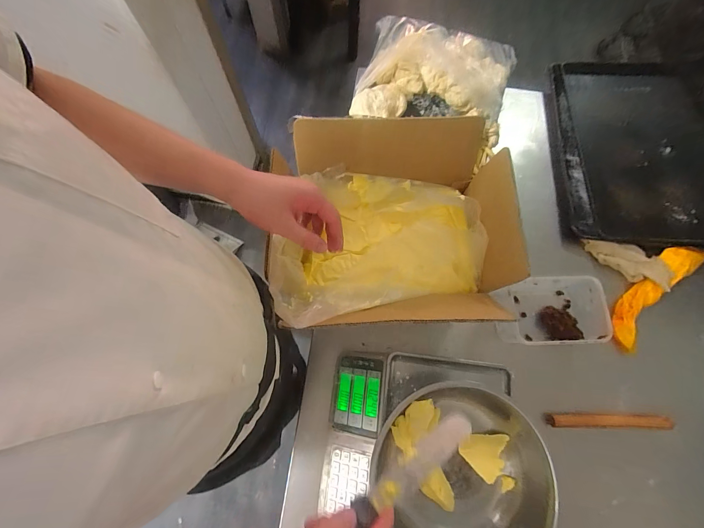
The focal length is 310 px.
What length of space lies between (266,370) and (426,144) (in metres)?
0.513

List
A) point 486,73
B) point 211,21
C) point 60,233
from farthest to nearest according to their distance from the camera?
point 211,21
point 486,73
point 60,233

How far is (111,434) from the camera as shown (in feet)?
0.617

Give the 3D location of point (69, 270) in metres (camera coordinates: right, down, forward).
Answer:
(-0.167, 0.004, 0.184)

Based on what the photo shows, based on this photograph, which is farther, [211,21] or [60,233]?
[211,21]

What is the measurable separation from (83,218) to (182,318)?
9.8 centimetres

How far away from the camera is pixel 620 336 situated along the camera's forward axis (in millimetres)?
717

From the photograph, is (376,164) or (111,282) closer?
(111,282)

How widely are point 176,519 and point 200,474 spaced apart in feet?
4.763

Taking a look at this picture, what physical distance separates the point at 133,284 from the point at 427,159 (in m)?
0.585

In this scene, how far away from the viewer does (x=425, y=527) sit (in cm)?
52.7

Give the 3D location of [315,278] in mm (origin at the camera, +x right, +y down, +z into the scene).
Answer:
(-79, 30, 671)

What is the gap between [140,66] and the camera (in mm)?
857

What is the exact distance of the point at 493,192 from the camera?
0.622 meters

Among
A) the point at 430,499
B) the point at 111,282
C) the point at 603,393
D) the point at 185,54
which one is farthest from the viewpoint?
the point at 185,54

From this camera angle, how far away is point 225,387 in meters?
0.300

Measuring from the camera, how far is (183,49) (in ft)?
3.298

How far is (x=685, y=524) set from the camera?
60.4 centimetres

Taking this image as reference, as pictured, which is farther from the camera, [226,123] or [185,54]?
[226,123]

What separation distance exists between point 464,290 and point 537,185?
18.44 inches

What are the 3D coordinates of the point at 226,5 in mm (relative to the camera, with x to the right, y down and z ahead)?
(-758, -1560, 1883)

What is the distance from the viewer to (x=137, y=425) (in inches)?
8.17

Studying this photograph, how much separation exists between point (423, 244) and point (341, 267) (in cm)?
19.2
